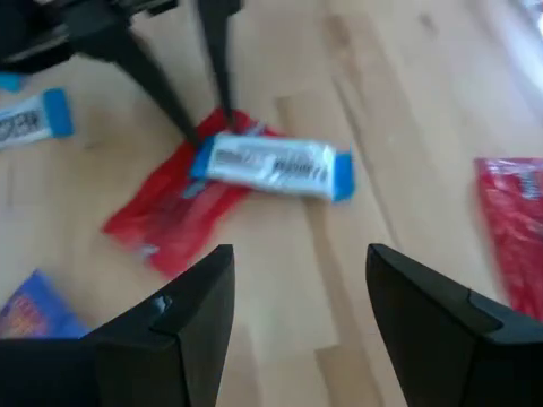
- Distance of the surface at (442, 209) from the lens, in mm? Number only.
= 210
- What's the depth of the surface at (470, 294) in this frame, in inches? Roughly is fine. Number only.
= 3
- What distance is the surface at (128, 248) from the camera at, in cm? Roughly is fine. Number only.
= 20
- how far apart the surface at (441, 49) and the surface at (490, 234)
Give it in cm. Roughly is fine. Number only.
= 14
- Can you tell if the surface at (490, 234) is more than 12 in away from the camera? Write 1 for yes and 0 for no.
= 0
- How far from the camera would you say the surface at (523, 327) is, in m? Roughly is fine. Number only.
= 0.06
